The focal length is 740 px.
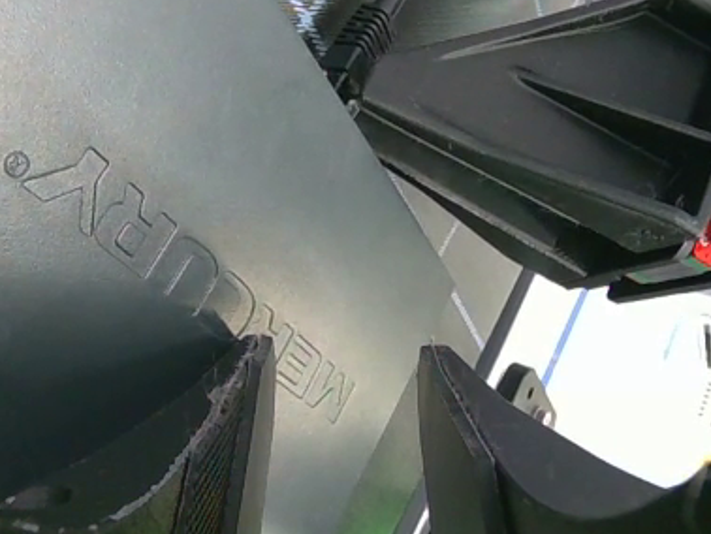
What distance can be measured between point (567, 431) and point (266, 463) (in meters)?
0.32

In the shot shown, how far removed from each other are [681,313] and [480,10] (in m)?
0.46

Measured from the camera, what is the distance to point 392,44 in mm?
207

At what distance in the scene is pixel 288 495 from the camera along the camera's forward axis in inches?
6.88

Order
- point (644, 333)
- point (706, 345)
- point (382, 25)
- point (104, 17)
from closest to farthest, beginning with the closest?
point (104, 17)
point (382, 25)
point (644, 333)
point (706, 345)

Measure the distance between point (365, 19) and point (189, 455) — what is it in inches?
5.10

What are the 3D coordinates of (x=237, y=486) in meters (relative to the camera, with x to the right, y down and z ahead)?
(-0.017, 0.031, 0.106)

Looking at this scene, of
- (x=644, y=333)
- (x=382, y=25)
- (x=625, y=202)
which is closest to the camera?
(x=625, y=202)

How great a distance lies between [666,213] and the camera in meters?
0.16

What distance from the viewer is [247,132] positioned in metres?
0.14

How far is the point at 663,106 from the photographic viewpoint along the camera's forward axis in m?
0.18

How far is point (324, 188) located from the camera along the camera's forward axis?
159 millimetres

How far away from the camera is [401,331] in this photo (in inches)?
7.92

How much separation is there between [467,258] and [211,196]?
161mm

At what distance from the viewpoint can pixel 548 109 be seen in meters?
0.17

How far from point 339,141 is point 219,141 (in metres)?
0.03

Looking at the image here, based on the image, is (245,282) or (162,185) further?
(245,282)

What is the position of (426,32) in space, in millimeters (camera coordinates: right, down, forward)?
(21, -70, 218)

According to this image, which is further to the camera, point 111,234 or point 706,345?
point 706,345

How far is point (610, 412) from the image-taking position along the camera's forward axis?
49.3 centimetres

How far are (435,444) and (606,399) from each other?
39.4 cm

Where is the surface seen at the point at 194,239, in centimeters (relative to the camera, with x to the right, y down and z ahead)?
(-2.9, -0.5, 13.2)

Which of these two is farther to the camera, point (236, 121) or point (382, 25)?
point (382, 25)
